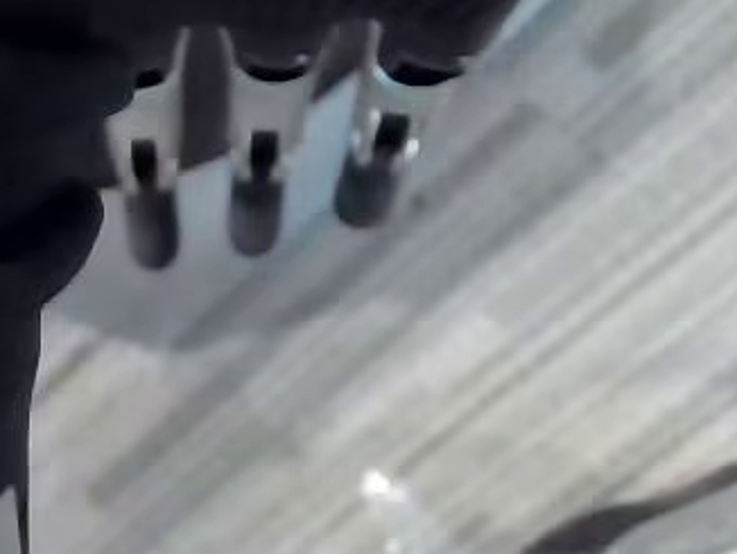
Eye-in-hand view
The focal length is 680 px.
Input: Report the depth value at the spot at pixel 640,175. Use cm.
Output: approximately 55.9 centimeters
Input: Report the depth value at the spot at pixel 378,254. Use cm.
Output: approximately 57.9 centimeters
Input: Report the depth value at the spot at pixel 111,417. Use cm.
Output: approximately 59.7 centimeters
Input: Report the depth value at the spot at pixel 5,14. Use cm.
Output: approximately 4.0 centimeters
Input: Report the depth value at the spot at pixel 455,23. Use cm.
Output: approximately 10.2 centimeters
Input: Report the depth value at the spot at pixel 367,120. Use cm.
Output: approximately 15.6 centimeters
